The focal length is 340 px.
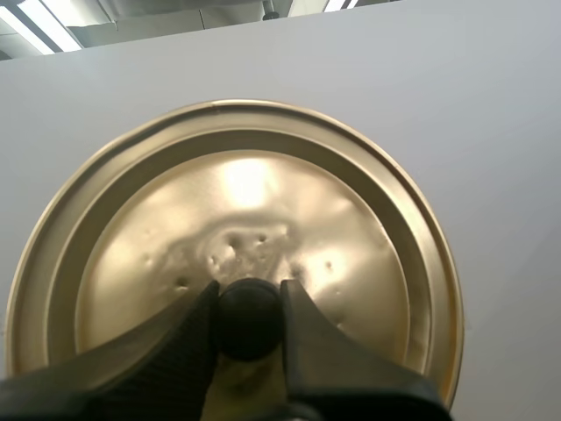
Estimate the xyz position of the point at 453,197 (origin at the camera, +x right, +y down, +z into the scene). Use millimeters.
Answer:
(225, -16, 458)

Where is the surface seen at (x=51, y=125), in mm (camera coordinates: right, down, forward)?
(-212, -75, 304)

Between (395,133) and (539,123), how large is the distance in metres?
0.253

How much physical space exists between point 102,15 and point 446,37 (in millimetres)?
2622

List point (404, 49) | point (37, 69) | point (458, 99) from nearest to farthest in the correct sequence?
point (37, 69) → point (404, 49) → point (458, 99)

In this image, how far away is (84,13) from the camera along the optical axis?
222.8 cm

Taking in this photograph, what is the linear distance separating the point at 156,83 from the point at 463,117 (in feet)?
1.254

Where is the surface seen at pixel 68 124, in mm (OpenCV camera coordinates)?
(-197, -77, 306)

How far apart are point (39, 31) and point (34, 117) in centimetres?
235.2

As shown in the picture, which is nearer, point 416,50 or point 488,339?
point 416,50

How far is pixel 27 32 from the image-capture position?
6.583 ft

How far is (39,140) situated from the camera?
301 mm

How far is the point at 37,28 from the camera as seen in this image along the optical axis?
201.1 cm

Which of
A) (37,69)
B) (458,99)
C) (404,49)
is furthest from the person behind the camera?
(458,99)

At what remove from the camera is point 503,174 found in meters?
0.471

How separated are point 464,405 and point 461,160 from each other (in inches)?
13.47

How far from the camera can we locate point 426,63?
0.386 metres

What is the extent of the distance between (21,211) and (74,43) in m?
2.534

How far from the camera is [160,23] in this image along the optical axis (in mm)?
2525

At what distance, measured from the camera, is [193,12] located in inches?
98.76

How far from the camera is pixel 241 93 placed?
1.080ft

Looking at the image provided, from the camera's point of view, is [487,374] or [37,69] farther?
[487,374]

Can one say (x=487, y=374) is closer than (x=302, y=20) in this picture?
No
